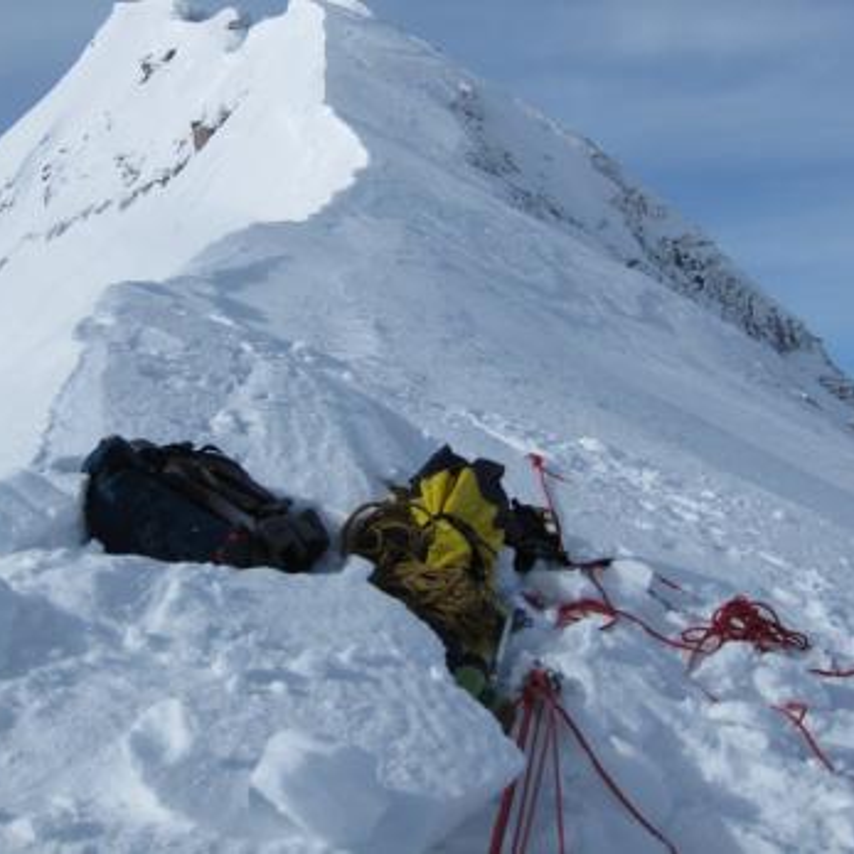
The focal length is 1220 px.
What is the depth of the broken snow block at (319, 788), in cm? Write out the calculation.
Opposite edges: (261, 753), (385, 814)
Actual size ≈ 32.7 cm
Apparent size = sqrt((385 - 261)^2 + (814 - 753)^2) = 138 px
Depth = focal length * actual size / apparent size = 1220 * 32.7 / 138 = 289.1 cm
